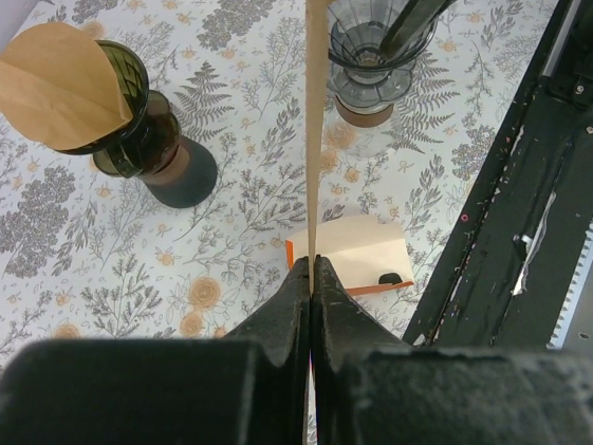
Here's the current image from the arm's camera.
point 385,387 depth estimate ... 3.1 cm.
viewer distance to point 300,121 ... 54.9 cm.
point 276,167 observed depth ... 53.8 cm.
point 386,280 distance from viewpoint ... 46.8 cm.
point 481,306 → point 300,121 length ... 32.0 cm.
point 481,306 depth estimate ... 46.2 cm.
point 53,319 camera distance ... 53.2 cm.
